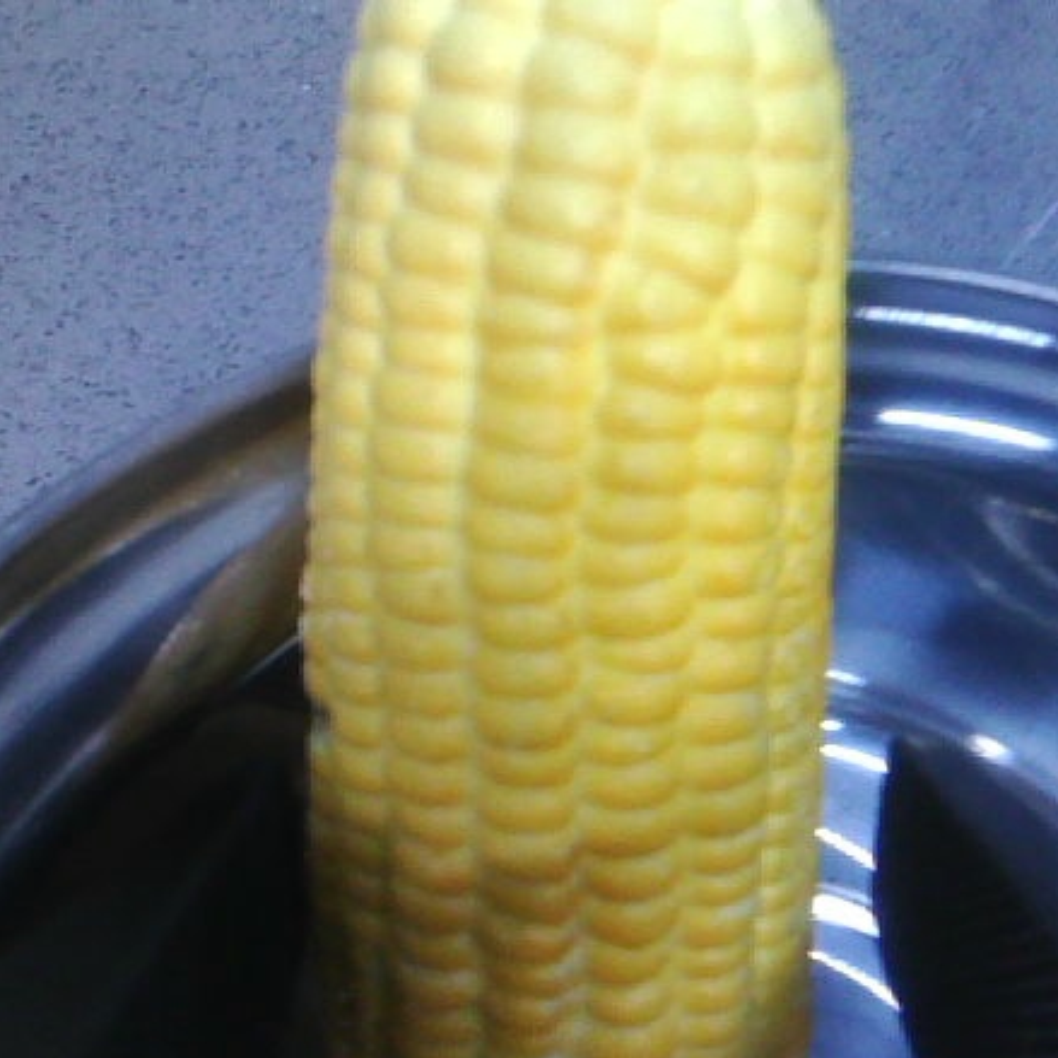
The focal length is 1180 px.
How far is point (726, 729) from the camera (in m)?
0.095
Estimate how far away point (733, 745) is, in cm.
9.6
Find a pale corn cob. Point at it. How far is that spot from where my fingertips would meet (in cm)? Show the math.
Where the fingertips would meet: pixel (586, 823), depth ~ 12.0 cm
Pale corn cob: pixel (577, 374), depth ~ 8.4 cm
Forward = object depth - fingertip depth = 8.4 - 12.0 = -3.6 cm
Right of the fingertips ~ -0.1 cm
Down from the fingertips ~ -4.1 cm
Straight-line distance = sqrt(forward**2 + right**2 + down**2) = sqrt((-3.6)**2 + (-0.1)**2 + (-4.1)**2) = 5.5 cm
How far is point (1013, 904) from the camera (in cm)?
9.1
